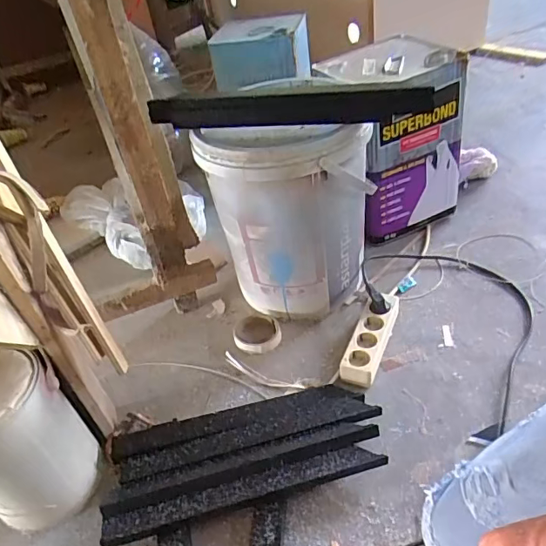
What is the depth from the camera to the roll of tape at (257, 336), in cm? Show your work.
Opposite edges: (232, 334), (281, 334)
True size across the line of sight ≈ 9.8 cm
Size in the image = 281 - 232 = 49 px
Focal length ≈ 490 px
Distance from the camera = focal length · true size / size in the image = 490 · 9.8 / 49 = 98.0 cm
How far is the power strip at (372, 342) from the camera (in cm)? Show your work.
Opposite edges: (387, 294), (351, 386)
True size across the line of sight ≈ 18.2 cm
Size in the image = √((387 - 351)² + (386 - 294)²) = 99 px
Distance from the camera = focal length · true size / size in the image = 490 · 18.2 / 99 = 90.1 cm
